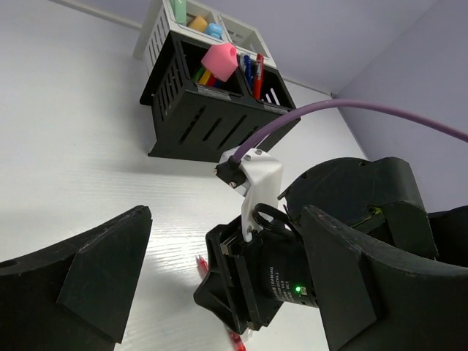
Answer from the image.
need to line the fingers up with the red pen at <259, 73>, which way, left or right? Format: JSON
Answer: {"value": "right"}
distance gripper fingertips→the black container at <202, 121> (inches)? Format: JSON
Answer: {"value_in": 9.2}
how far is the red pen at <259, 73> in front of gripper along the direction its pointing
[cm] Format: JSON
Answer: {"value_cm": 30.0}
